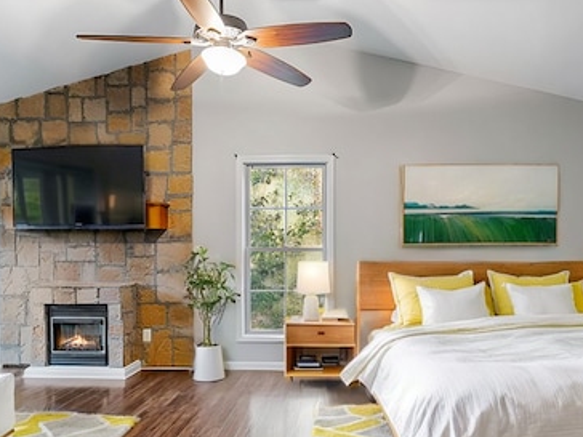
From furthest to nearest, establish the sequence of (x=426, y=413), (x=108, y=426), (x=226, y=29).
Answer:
(x=108, y=426) > (x=226, y=29) > (x=426, y=413)

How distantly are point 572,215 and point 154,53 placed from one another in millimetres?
4260

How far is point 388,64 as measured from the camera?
5.41 m

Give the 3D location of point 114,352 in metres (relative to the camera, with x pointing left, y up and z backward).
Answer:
(1.65, -1.26, -5.15)

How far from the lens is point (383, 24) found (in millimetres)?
4650

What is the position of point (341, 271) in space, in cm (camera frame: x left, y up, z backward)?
(-49, -51, -533)

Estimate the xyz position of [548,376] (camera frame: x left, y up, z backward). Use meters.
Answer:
(-1.13, -0.70, -2.39)

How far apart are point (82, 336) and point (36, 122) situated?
86.9 inches

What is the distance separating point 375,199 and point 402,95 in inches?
40.2

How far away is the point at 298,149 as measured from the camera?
5406 millimetres

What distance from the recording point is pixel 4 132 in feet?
18.9

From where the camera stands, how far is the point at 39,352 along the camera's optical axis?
522 cm

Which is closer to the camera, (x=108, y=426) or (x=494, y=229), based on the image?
(x=108, y=426)

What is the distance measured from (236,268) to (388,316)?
5.04ft

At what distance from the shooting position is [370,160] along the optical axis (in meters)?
5.37

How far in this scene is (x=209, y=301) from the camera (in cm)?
516

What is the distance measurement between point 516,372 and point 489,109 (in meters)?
3.49

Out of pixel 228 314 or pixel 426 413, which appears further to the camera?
pixel 228 314

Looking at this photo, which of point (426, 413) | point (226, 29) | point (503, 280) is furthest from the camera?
point (503, 280)

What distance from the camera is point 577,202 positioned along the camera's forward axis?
17.3ft

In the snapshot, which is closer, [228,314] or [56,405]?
[56,405]

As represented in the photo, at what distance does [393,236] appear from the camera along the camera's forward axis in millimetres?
5311

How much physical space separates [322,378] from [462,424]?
9.34 feet
